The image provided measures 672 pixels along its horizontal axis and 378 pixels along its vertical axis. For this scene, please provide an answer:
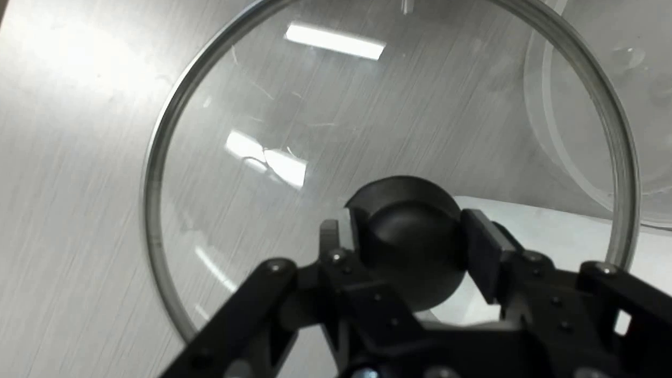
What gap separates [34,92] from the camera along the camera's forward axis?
32.0 cm

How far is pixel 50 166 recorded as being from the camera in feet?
1.093

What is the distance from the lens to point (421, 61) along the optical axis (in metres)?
0.335

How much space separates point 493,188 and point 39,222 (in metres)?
0.404

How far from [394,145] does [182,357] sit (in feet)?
0.942

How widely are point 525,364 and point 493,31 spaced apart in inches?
12.50

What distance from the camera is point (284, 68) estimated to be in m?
0.328

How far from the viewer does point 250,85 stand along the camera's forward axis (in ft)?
1.080

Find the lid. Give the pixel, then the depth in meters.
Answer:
[312,111], 0.337 meters

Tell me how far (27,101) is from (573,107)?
1.436 ft

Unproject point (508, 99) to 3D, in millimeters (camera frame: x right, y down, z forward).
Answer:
(152, -79, 349)

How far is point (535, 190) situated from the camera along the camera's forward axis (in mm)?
369

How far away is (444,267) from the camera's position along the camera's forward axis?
15.3cm

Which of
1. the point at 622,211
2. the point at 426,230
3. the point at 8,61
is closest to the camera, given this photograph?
the point at 426,230

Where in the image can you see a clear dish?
(645, 103)

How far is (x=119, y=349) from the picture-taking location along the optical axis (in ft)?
1.228

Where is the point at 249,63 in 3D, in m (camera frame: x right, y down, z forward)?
(-0.072, -0.104, 0.325)

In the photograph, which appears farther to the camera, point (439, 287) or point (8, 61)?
point (8, 61)
